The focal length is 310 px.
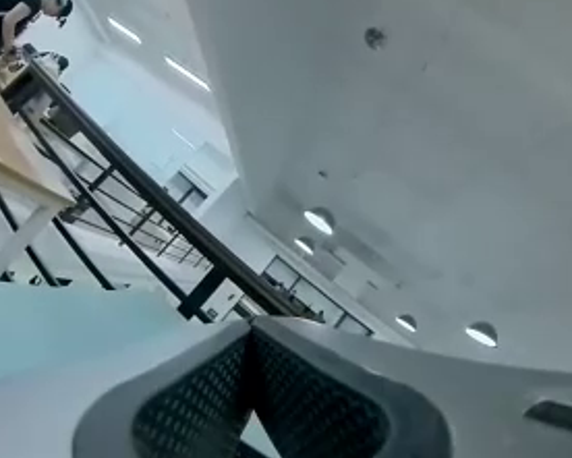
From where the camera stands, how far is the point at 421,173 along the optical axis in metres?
4.078

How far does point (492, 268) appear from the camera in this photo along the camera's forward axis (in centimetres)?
468.9

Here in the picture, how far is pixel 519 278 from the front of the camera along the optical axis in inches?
174.12

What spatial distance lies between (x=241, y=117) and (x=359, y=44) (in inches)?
67.95

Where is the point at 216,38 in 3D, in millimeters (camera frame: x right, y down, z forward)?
(-592, -1647, 2325)

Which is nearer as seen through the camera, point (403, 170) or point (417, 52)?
point (417, 52)

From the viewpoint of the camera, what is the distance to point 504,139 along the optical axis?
2844 millimetres

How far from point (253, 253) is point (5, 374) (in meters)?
7.472

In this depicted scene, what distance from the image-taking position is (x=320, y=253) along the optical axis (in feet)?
25.560

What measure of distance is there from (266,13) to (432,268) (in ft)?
17.583

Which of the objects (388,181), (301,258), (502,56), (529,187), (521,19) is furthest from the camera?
(301,258)

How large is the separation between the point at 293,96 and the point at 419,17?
6.977 feet

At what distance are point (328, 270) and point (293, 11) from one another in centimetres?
605.9

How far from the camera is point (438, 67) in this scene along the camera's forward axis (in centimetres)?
265.1

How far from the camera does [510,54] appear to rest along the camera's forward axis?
2.098 m

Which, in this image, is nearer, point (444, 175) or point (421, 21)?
point (421, 21)

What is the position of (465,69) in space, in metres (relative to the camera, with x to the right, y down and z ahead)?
(1.736, -1.422, 2.497)

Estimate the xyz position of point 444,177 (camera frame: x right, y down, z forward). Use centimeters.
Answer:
(208.2, -61.3, 385.6)

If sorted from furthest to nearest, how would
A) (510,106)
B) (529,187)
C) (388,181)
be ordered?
(388,181) → (529,187) → (510,106)

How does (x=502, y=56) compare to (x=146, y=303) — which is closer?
(x=146, y=303)

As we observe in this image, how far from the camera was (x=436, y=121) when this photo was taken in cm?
322.3

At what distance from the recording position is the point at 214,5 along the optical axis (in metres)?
1.990

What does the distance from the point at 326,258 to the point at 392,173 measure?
3703 millimetres
